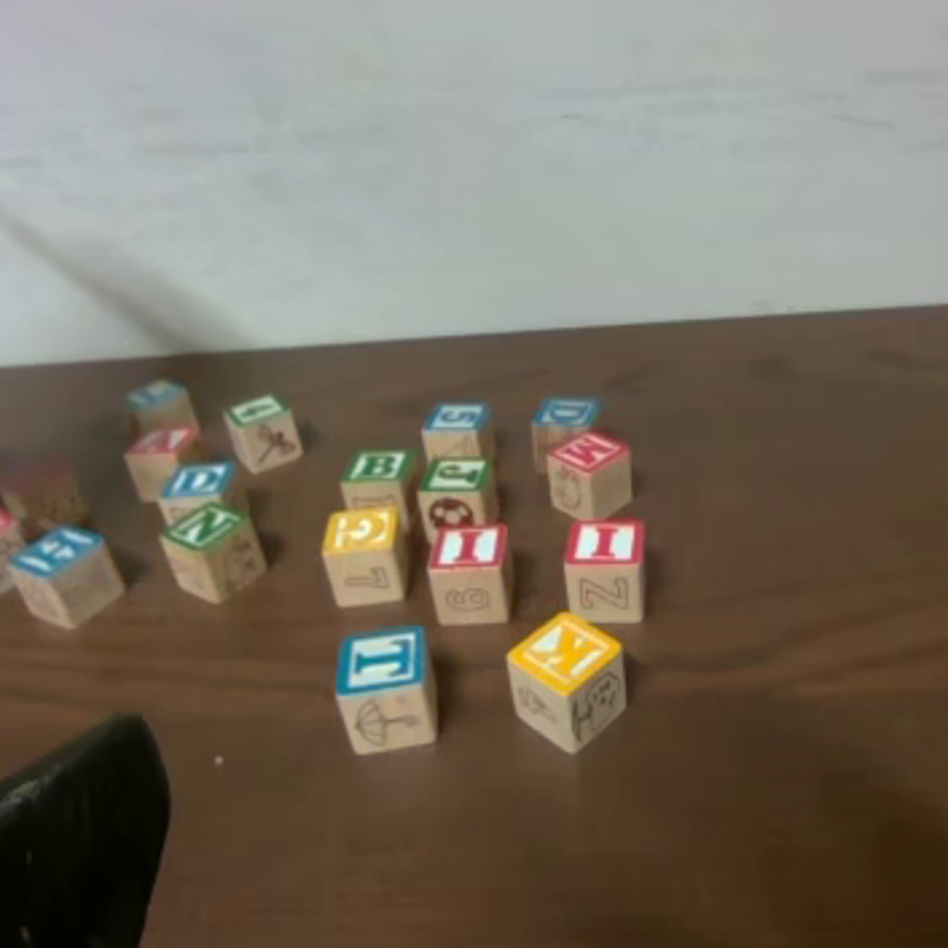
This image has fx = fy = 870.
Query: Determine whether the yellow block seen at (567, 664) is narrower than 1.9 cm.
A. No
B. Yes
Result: A
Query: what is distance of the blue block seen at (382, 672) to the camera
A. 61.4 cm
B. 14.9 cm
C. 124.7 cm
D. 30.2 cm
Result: D
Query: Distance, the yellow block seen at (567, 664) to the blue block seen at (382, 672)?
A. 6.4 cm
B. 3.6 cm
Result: A
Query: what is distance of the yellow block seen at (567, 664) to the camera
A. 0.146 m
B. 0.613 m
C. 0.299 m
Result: C
